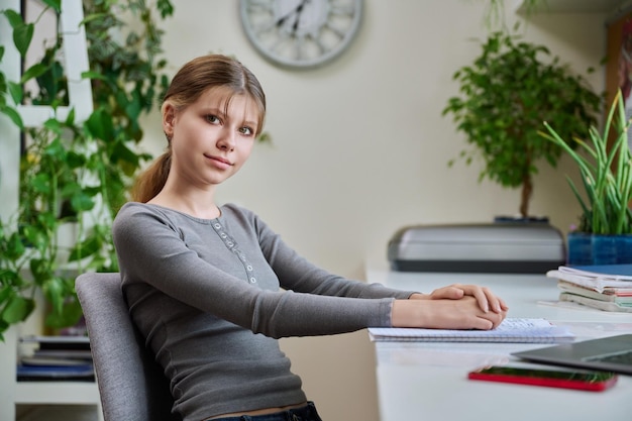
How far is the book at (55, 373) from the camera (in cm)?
233.0
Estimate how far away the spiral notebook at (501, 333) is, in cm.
103.8
